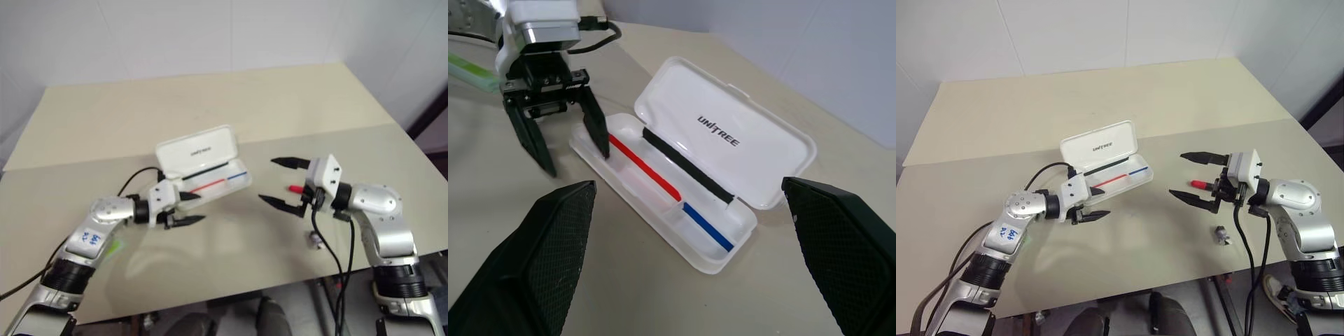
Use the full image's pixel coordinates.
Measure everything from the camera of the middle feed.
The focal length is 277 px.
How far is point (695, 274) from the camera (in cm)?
21.7
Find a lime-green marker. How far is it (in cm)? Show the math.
Position in the image: (472, 72)
Edges: (468, 83), (476, 64)
Size in pixels = √((476 − 468)² + (83 − 64)²) = 21 px
Real size ≈ 2.5 cm
Depth = focal length × real size / size in pixels = 277 × 2.5 / 21 = 33.0 cm
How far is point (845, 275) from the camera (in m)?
0.07
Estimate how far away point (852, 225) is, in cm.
6.4
